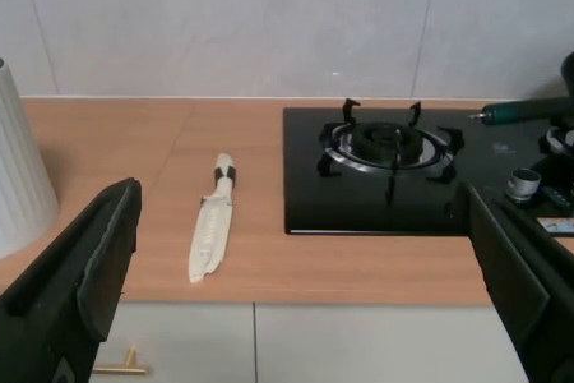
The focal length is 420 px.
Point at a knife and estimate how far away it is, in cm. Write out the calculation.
Position in the image: (211, 236)
Edge pixels: (199, 215), (230, 222)
Size in the image = sqrt((230 - 199)^2 + (222 - 215)^2) = 32 px
Actual size: about 4.0 cm
Depth = focal length * actual size / size in the image = 420 * 4.0 / 32 = 52.5 cm
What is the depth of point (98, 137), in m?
0.713
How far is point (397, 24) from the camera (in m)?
0.883
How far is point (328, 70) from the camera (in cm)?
93.8
